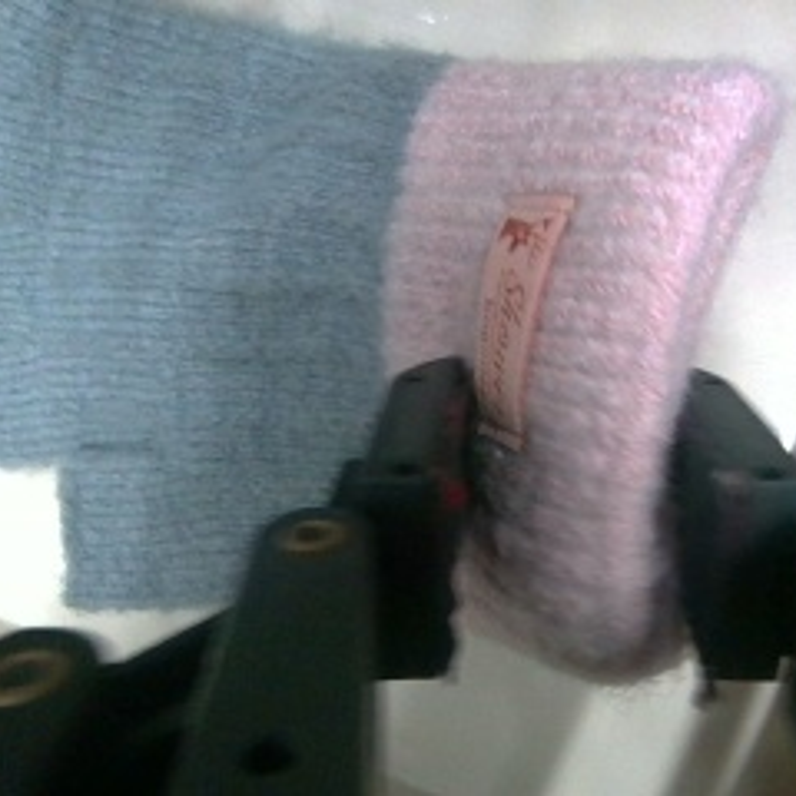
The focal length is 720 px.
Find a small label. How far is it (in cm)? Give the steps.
Pixel: (532, 223)
Edge pixels: (488, 434), (536, 197)
Size in pixels = √((536 - 488)² + (434 - 197)²) = 242 px
Physical size ≈ 2.9 cm
Distance = focal length · physical size / size in pixels = 720 · 2.9 / 242 = 8.6 cm
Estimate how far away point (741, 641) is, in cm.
7.3
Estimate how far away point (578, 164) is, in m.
0.081
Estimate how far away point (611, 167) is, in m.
0.079
